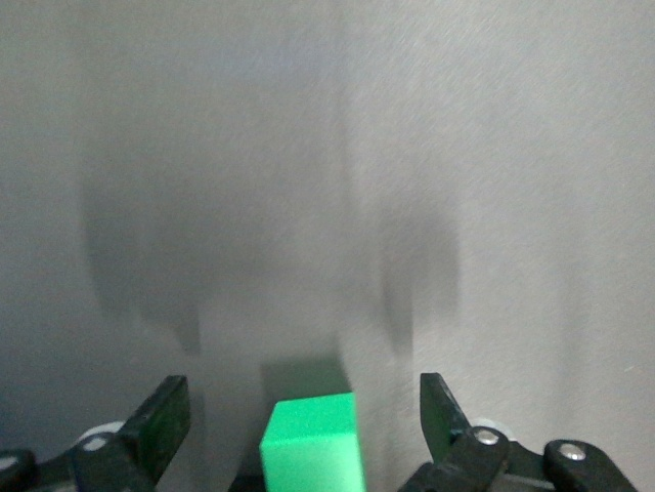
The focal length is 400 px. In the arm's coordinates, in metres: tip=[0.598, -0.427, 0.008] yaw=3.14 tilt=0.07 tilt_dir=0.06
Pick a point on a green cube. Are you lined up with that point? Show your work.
Green cube: pixel (312, 443)
Spot straight below the gripper: (305, 400)
Offset right in the image: about 0.006 m
Offset up in the image: about -0.003 m
Image right, in the arm's axes = (cos(yaw), sin(yaw)) = (cos(3.14), sin(3.14)) = (-1.000, 0.002)
Image up, in the arm's axes = (-sin(yaw), cos(yaw)) = (-0.002, -1.000)
Move = offset right * image right + offset up * image up = 0.006 * (-1.000, 0.002) + (-0.003) * (-0.002, -1.000) = (-0.006, 0.003) m
Goal = tip + move = (0.598, -0.427) + (-0.006, 0.003) = (0.592, -0.424) m
Length of the move = sqrt((-0.006)^2 + 0.003^2) = 0.007 m
Lined up (within 0.02 m)? 0.007 < 0.02, so yes
